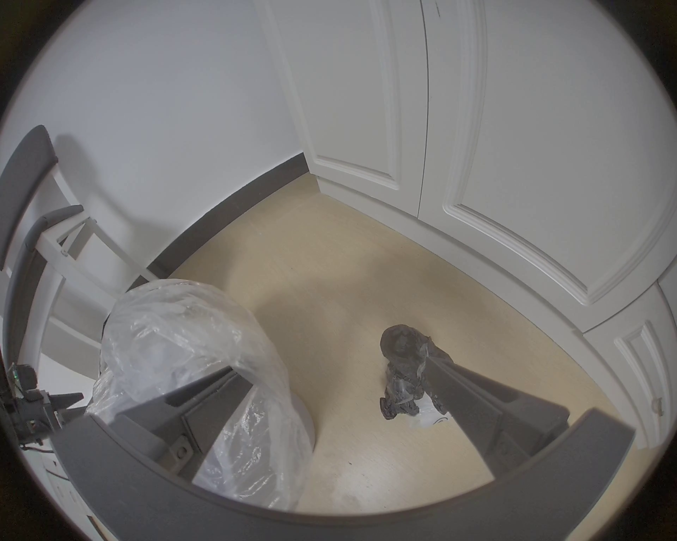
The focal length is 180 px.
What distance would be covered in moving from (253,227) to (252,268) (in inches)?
7.86

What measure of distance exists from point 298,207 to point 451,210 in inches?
19.39

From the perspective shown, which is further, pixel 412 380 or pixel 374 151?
pixel 374 151

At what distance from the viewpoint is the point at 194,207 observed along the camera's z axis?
53.6 centimetres

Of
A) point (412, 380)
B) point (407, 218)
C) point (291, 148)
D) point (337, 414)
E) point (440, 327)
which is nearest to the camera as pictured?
point (412, 380)

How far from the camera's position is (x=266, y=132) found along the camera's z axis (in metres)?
0.555

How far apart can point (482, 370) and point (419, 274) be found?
23.1 cm

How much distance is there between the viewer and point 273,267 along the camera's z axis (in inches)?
18.79

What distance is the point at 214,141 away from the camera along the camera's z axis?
45.6 centimetres

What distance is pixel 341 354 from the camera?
0.321 m

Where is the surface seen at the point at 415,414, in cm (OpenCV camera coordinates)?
(10.3, 18.9, 19.1)

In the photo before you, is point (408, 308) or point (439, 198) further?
point (408, 308)

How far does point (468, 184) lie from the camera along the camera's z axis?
220 millimetres

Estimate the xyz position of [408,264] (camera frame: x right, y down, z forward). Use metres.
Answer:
(0.161, -0.015, 0.403)

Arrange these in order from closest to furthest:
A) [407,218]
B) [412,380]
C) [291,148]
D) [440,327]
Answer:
[412,380] → [440,327] → [407,218] → [291,148]

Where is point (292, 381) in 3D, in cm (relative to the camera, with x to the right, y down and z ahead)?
(-8.6, 20.8, 30.6)

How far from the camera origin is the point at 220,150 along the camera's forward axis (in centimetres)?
48.9

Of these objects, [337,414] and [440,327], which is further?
[440,327]

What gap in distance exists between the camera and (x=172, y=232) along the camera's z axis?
0.519 m

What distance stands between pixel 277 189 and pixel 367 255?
1.792 feet

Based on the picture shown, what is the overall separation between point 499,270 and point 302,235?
0.494 metres

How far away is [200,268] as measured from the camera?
55.5 centimetres

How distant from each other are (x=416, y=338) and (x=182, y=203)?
77.2 cm
